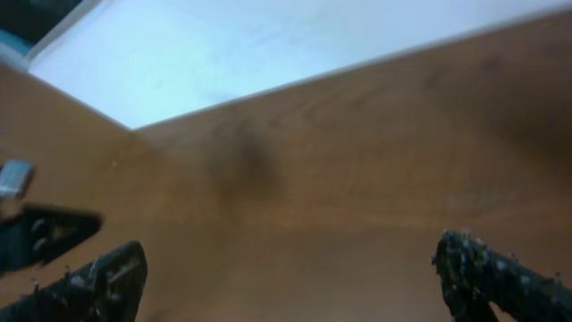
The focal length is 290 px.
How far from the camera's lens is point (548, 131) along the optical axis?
0.38m

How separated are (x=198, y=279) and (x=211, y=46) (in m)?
0.51

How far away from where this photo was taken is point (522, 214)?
35.8 cm

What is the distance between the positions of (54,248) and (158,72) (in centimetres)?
56.0

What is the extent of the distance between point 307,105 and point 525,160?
0.40 m

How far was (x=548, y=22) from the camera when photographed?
1.454 feet

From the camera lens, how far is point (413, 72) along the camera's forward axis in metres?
0.54

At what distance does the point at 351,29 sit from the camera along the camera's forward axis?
1.790 feet

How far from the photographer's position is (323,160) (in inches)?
22.02

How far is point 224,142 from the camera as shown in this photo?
757 mm

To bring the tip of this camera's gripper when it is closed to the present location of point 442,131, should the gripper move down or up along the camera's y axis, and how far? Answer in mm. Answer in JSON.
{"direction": "up", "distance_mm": 79}

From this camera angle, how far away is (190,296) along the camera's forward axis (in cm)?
59.2

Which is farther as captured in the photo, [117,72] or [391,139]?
[117,72]

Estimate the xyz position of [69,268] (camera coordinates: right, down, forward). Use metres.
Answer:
(-0.681, 0.347, 0.913)

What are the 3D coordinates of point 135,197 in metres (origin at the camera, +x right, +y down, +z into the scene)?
(-0.453, 0.115, 0.885)

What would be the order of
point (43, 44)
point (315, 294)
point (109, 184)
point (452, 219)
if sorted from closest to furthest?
point (452, 219)
point (315, 294)
point (43, 44)
point (109, 184)

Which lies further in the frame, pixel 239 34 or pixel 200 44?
pixel 200 44

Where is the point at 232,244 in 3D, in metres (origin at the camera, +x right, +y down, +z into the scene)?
(-0.103, 0.173, 0.592)

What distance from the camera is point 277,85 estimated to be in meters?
0.72

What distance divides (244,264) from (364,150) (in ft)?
1.02

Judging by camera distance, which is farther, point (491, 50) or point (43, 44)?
point (43, 44)

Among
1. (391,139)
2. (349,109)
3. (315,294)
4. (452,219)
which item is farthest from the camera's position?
(349,109)

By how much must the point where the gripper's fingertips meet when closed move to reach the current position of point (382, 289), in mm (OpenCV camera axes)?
(140, 148, 312)

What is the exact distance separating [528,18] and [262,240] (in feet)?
1.93

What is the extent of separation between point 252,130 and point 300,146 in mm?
163

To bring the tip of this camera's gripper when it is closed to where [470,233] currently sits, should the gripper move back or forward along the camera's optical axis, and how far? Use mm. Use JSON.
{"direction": "forward", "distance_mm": 283}

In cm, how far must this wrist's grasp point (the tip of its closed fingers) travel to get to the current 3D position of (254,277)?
47.5
